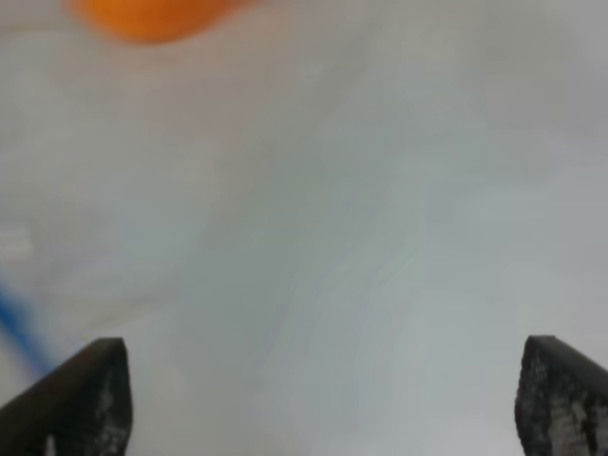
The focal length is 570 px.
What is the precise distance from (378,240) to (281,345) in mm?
72

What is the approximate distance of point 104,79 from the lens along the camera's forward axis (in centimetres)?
26.3

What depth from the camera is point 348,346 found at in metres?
0.244

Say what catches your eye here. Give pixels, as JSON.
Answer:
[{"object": "orange fruit", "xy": [153, 14]}]

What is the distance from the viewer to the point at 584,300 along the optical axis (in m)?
0.195

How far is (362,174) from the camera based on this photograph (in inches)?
8.56

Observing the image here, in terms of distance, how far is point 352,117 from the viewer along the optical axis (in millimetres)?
213

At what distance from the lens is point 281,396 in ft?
0.882

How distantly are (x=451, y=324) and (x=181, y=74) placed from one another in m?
0.150

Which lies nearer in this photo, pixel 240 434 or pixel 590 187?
pixel 590 187

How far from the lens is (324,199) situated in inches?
8.98

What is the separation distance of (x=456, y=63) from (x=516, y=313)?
0.091 metres

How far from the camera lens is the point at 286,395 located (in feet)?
0.877

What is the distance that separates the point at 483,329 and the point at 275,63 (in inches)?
5.01

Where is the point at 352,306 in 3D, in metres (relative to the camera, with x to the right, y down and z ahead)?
(0.021, 0.031, 0.237)

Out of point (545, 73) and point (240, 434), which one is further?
point (240, 434)

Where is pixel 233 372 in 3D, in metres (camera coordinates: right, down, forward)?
(-0.033, 0.068, 0.276)
